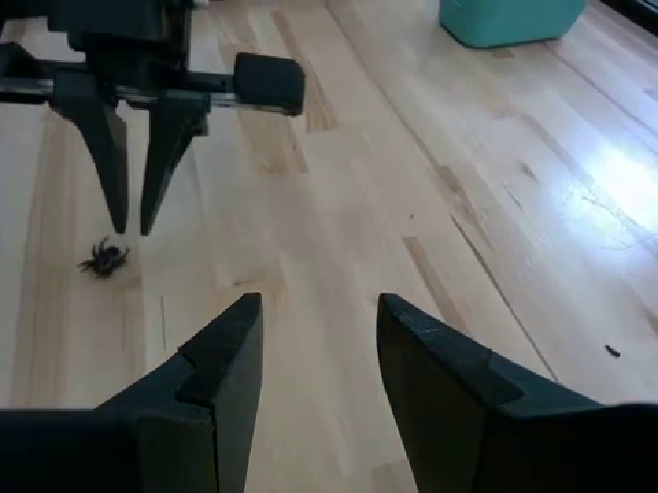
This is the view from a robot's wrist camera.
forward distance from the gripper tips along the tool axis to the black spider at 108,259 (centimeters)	17.7
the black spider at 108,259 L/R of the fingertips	left
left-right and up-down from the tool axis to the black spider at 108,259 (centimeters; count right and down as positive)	(-12.8, 5.9)
